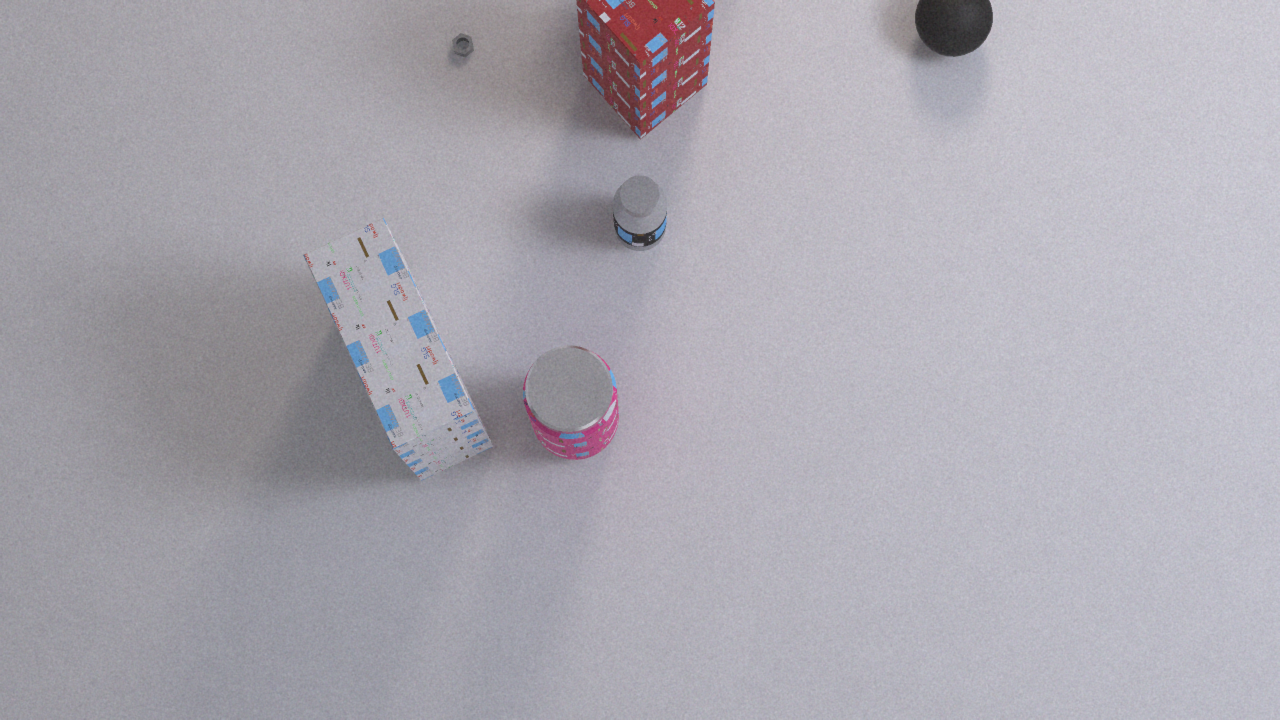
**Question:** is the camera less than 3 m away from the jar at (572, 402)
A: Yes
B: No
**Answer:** A

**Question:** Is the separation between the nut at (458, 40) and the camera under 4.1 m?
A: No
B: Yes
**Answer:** B

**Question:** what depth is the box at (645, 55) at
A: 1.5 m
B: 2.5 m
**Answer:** A

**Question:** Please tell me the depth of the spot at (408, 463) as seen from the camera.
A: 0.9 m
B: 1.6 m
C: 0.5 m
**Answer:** B

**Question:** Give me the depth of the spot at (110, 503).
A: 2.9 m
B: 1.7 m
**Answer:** B

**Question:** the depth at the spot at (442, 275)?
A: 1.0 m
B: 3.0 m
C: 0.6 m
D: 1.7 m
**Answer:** D

